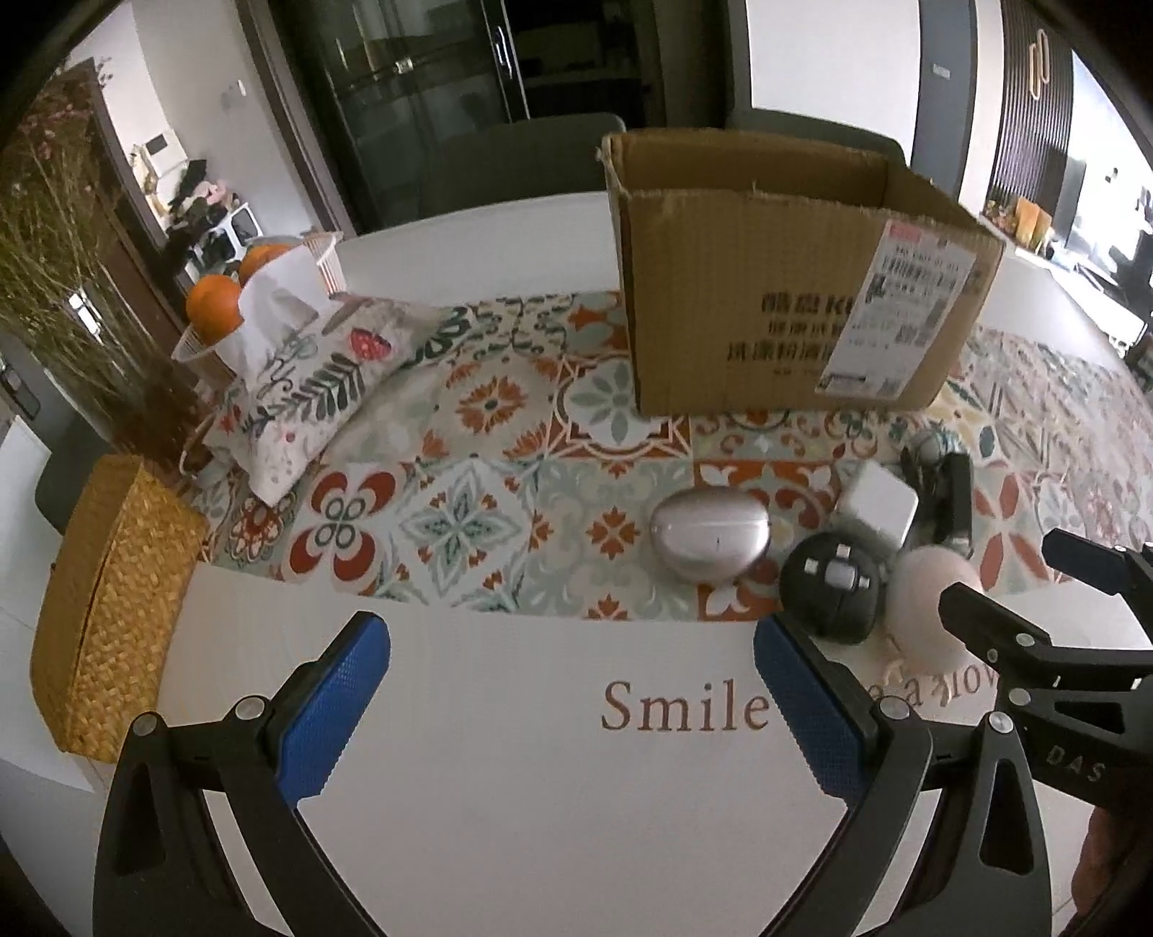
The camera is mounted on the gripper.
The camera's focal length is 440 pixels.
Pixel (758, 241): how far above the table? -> 0.130 metres
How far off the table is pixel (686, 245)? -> 0.127 metres
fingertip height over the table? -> 0.096 metres
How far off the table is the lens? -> 0.223 metres
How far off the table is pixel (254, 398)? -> 0.069 metres
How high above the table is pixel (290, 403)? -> 0.056 metres
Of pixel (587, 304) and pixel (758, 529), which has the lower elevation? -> Pixel (587, 304)
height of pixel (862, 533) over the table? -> 0.023 metres
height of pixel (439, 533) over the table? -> 0.000 metres
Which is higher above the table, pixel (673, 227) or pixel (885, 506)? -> Pixel (673, 227)
